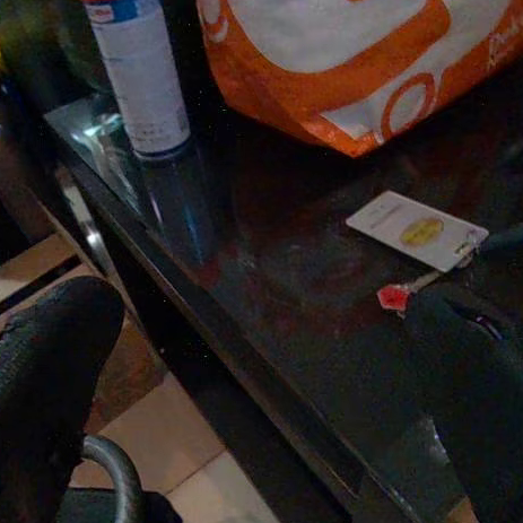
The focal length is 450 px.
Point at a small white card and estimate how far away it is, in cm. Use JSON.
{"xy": [427, 234], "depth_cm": 32.2}
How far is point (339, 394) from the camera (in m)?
0.264
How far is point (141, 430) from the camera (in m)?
0.934
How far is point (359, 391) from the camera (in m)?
0.264
